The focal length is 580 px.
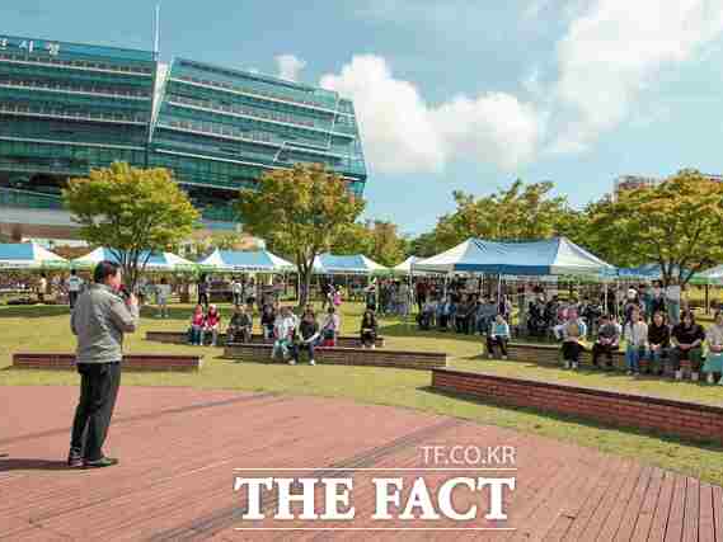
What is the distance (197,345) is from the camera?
13976mm

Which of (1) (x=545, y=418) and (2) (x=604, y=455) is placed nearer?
(2) (x=604, y=455)

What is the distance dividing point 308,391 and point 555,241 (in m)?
11.3

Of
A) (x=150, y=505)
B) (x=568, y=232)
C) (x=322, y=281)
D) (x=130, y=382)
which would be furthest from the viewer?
(x=322, y=281)

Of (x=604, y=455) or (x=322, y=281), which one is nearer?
(x=604, y=455)

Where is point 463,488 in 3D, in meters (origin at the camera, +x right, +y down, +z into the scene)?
(0.78, 1.67, 4.47)

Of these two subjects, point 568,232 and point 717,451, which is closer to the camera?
point 717,451

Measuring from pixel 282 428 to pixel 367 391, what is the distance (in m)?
2.37

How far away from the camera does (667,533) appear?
356cm

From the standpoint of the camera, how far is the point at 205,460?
16.7 ft

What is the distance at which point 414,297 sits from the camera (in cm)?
3219

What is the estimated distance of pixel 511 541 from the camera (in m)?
3.50

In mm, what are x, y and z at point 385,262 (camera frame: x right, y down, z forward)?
(2553, -937, 61364)

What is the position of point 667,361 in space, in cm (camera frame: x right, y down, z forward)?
(542, 160, 1019)

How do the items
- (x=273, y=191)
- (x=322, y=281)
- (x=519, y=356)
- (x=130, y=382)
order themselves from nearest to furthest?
(x=130, y=382), (x=519, y=356), (x=273, y=191), (x=322, y=281)

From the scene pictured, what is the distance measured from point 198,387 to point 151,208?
18889 millimetres

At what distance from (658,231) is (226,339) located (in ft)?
61.9

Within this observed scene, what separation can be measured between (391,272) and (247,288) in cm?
725

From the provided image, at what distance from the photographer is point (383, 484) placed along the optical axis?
14.6 feet

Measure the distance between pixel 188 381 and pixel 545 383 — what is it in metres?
5.39

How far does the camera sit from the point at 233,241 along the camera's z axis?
60.3 m

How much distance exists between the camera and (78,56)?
76872 millimetres

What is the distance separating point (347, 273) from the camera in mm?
31447
